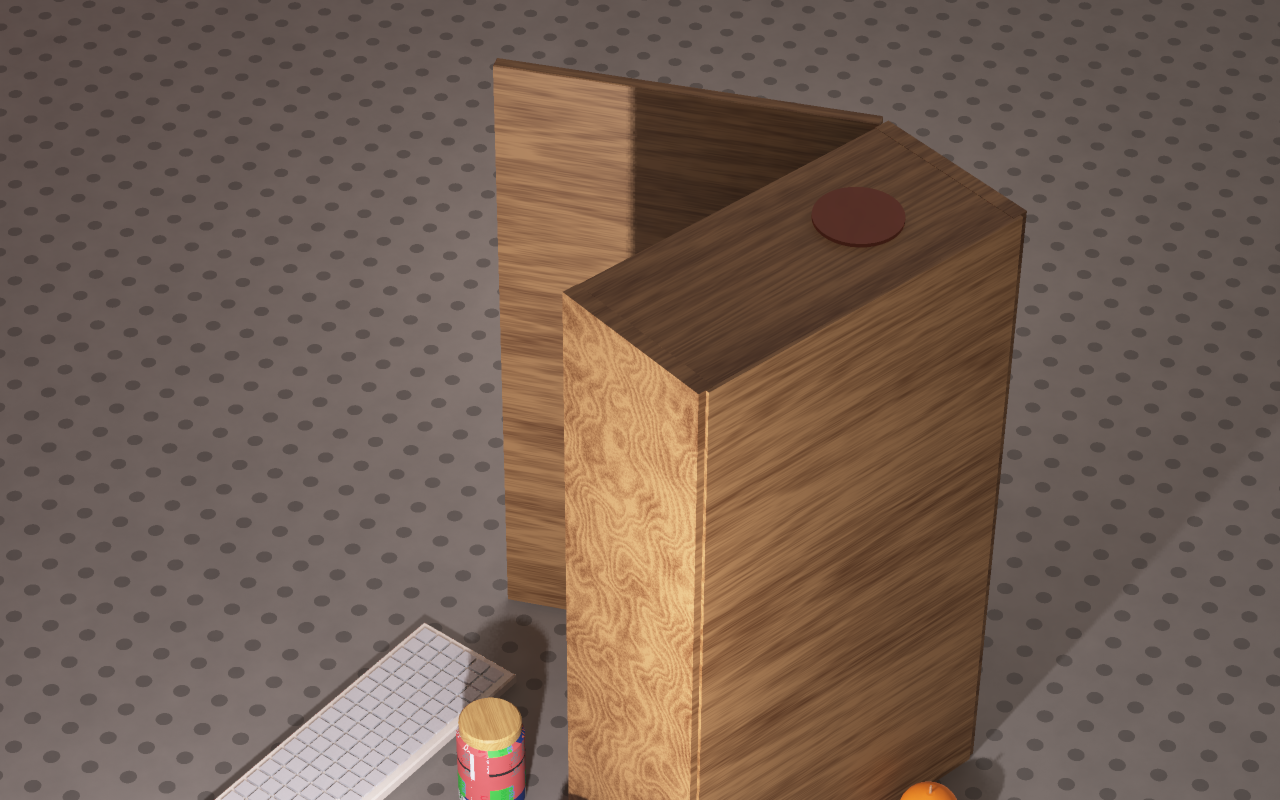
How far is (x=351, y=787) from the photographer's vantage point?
352.2 cm

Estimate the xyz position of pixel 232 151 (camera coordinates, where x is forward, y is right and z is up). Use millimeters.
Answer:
(4379, -523, 319)

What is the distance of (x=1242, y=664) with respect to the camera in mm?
3685

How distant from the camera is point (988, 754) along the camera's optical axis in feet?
11.753

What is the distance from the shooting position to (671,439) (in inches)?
117.55

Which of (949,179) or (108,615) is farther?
(108,615)

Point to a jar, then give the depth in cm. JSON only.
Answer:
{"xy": [491, 751], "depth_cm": 344.7}

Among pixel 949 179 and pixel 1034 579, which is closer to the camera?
pixel 949 179

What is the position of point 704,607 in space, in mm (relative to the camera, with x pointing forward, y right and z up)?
(3088, 58, -188)

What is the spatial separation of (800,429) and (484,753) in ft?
1.974

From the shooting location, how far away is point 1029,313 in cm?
413.8

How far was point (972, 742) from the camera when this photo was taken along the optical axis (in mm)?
3570

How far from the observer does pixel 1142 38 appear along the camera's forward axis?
180.37 inches

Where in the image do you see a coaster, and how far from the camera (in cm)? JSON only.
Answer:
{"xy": [858, 217], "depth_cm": 310.1}

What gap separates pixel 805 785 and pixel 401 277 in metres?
1.070

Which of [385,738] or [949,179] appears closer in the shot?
[949,179]

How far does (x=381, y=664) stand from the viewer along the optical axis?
12.004 feet

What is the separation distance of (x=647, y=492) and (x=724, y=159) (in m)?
0.397

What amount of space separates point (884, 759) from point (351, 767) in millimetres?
554
